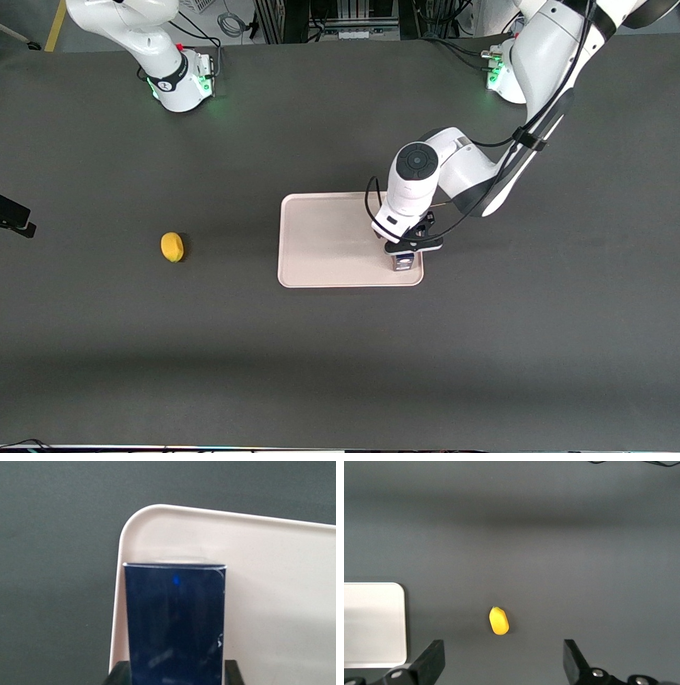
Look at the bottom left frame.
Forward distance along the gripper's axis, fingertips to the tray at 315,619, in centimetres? 6.4 centimetres
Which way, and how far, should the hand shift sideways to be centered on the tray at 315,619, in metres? 0.117 metres right
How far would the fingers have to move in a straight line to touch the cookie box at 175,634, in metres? 0.045 metres
